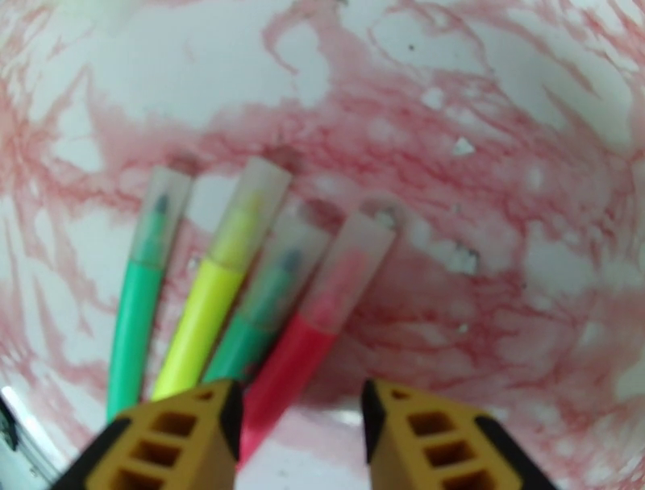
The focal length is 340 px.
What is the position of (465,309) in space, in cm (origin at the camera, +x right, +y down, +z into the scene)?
(5.3, 2.5, 10.0)

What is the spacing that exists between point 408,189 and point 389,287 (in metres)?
0.032

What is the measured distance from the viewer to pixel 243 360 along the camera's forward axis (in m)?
0.104

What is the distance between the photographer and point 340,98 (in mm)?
107

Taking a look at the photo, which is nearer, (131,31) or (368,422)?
(368,422)

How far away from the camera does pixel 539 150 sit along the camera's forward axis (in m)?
0.093

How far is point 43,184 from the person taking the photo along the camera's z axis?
0.459 ft

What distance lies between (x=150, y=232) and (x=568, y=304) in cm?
15.7

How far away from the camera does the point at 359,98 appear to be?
106 mm

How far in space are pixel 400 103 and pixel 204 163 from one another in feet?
0.237

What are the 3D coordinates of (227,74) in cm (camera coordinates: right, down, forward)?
(-2.9, -6.0, 11.5)

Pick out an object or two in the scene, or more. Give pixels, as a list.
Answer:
- clear pen cap (358,249)

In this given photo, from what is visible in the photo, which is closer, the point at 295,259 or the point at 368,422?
the point at 368,422

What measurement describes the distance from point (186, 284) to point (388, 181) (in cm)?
8.0

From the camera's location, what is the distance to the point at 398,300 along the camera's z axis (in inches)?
4.12

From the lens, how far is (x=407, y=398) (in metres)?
0.076

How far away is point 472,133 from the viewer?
9.8cm

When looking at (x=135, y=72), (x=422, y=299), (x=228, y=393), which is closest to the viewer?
(x=228, y=393)
